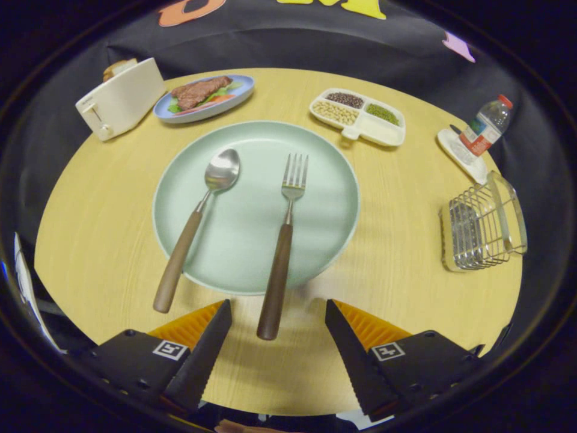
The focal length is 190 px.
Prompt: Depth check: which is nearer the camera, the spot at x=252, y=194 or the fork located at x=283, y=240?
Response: The fork located at x=283, y=240 sits closer.

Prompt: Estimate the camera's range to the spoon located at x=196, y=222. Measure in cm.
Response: Approximately 16 centimeters.

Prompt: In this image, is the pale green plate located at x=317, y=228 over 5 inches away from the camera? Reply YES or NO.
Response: YES

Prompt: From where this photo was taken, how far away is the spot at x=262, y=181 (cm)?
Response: Somewhere near 21 centimeters.

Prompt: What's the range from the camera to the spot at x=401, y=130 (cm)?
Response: The camera is 25 centimeters from the spot at x=401, y=130.

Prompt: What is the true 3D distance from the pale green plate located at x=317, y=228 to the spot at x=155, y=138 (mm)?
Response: The distance is about 316 millimeters.

